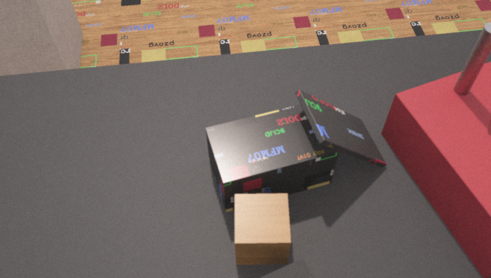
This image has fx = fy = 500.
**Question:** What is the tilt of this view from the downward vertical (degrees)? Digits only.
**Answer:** 36

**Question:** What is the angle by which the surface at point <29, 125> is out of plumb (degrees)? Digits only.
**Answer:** 90

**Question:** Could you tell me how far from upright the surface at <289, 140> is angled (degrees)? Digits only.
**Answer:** 90

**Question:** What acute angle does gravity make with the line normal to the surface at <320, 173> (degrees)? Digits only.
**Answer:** 90

